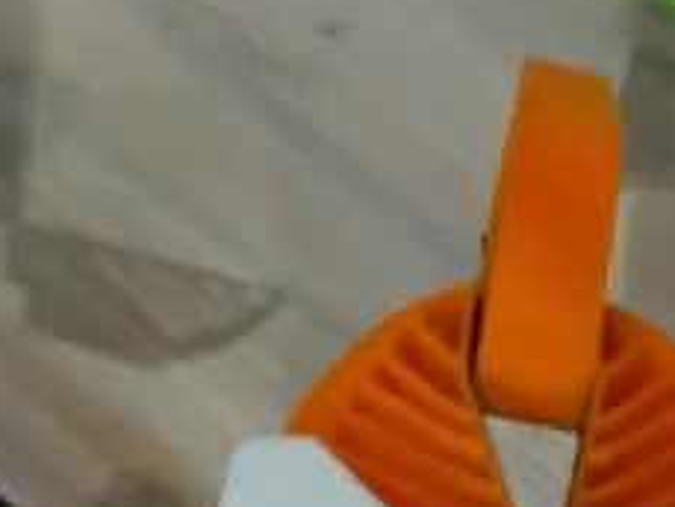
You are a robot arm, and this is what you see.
Tell me the distance from the viewpoint to point <237, 110>.
370 mm
Tell me the distance from the viewpoint to point <269, 505>.
134 mm
Tell me the distance from the viewpoint to point <532, 396>.
156 mm
Tell me the distance from the viewpoint to point <160, 260>.
395 mm
Tell me the distance from the viewpoint to point <213, 328>.
394 mm
Tell me the distance from the viewpoint to point <366, 263>.
365 mm
